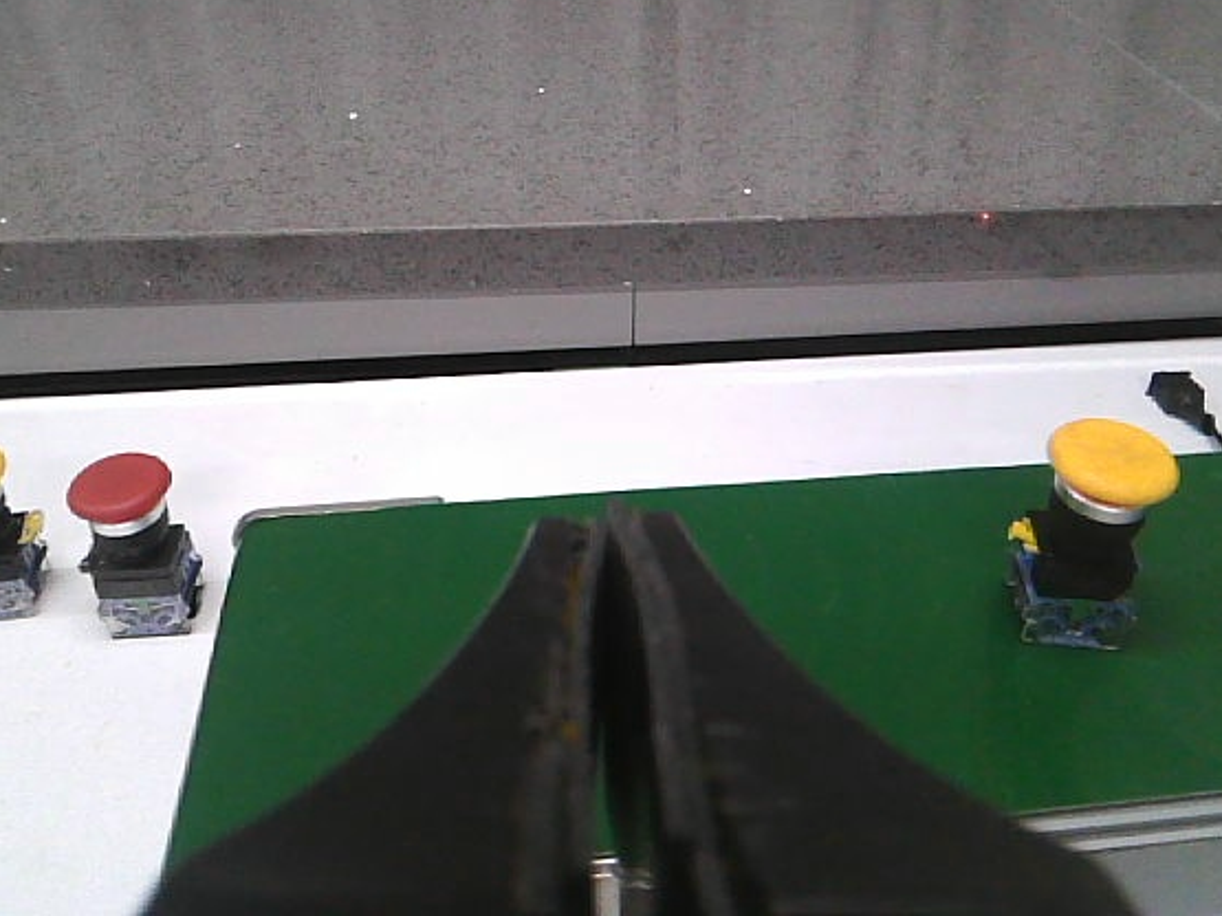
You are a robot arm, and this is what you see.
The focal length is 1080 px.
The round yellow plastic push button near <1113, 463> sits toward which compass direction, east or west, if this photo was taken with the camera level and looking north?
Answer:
east
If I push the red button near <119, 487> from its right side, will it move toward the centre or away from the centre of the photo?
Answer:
away from the centre
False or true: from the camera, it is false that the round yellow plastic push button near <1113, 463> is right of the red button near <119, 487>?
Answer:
false
